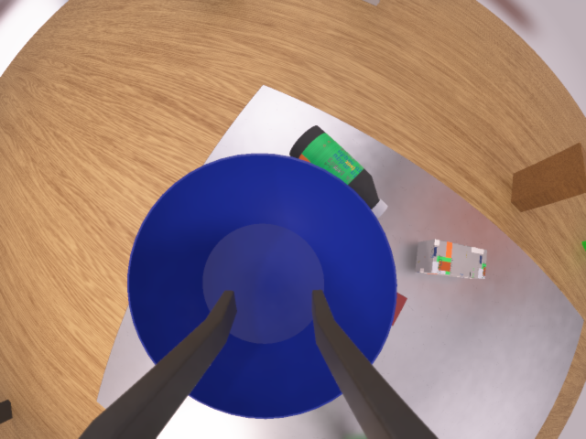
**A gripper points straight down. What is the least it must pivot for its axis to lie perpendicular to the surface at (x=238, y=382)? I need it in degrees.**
61

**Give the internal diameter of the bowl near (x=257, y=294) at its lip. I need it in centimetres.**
26

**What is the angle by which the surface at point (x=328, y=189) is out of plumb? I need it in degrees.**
19

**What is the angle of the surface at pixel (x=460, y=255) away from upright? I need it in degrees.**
90

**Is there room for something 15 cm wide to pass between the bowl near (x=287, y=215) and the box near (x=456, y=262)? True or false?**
false

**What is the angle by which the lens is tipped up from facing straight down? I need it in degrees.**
11

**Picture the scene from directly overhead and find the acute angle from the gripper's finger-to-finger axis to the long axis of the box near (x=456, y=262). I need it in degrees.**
12

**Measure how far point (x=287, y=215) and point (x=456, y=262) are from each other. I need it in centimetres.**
24

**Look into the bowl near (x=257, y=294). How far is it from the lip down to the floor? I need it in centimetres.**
9

